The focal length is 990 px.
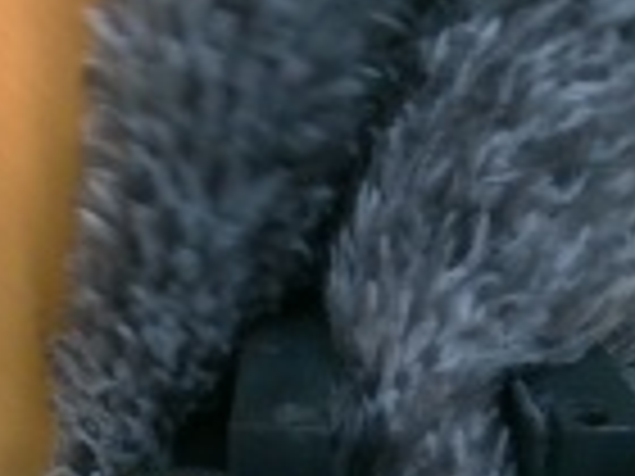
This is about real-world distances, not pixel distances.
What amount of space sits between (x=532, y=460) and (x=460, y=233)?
0.76 inches

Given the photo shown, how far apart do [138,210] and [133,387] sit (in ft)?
0.056

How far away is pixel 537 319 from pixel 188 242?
0.030m

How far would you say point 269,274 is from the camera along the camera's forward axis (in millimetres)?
90

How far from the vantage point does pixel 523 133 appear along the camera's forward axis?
0.079m

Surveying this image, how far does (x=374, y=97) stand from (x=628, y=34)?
0.021 m

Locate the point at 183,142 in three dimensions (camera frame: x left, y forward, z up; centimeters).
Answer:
(1.1, 8.0, 0.8)

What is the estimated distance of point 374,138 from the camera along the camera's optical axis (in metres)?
0.085

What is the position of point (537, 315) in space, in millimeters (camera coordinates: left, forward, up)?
(-19, 83, -7)

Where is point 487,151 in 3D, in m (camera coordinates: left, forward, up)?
(-0.014, 0.080, 0.007)

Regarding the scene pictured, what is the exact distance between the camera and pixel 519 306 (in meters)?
0.082

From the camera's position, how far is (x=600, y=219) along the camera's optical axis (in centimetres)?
8.2

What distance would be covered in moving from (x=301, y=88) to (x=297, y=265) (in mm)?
18

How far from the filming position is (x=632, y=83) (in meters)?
0.078

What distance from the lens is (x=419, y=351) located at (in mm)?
82

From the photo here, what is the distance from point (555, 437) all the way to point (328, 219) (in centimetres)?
2.8

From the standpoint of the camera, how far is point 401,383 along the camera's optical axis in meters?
0.082

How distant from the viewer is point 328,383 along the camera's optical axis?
82mm
